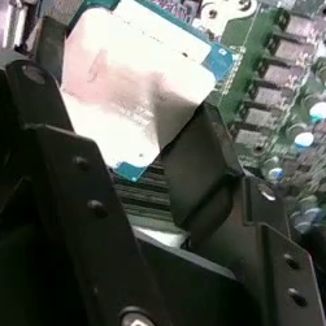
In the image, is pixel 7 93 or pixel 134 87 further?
pixel 134 87

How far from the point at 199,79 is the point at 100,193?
72 mm

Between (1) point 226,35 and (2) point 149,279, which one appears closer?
(2) point 149,279

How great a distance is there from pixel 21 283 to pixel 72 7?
0.142 m

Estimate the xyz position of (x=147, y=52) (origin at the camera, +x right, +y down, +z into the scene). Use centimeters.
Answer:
(-0.4, -3.0, 13.9)

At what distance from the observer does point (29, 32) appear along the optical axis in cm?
19.1

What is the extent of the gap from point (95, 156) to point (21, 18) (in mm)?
118

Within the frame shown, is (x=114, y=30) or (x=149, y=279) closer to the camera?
(x=149, y=279)

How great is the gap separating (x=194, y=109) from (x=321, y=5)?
0.286 feet

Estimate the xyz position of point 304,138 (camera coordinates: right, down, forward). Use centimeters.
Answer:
(6.0, -1.1, 23.1)

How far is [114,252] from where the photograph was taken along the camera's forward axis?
0.073m

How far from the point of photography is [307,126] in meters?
0.236

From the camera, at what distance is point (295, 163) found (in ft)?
0.814

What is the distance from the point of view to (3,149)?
4.07 inches

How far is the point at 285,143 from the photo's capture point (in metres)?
0.242

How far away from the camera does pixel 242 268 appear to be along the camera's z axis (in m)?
0.100

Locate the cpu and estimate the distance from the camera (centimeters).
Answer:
(132, 82), 14.4 centimeters

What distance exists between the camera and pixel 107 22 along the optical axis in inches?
5.24
